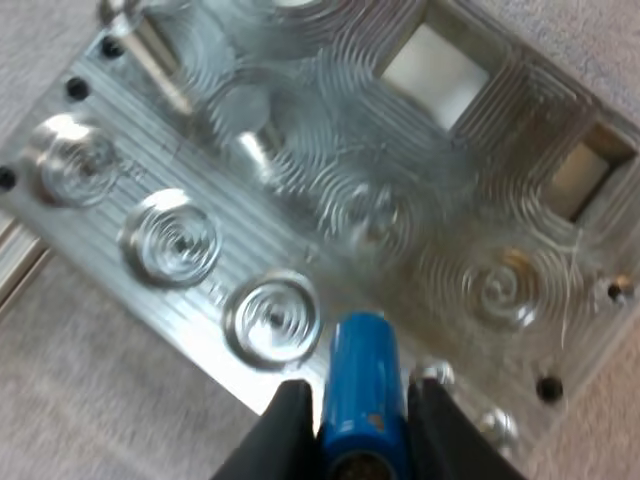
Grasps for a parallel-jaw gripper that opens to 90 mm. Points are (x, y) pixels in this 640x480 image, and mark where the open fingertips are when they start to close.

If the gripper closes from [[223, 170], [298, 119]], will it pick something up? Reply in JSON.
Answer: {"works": true}

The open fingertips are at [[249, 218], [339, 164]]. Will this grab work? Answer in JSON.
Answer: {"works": false, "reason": "misses"}

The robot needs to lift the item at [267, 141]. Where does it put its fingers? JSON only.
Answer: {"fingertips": [[214, 161], [301, 119]]}

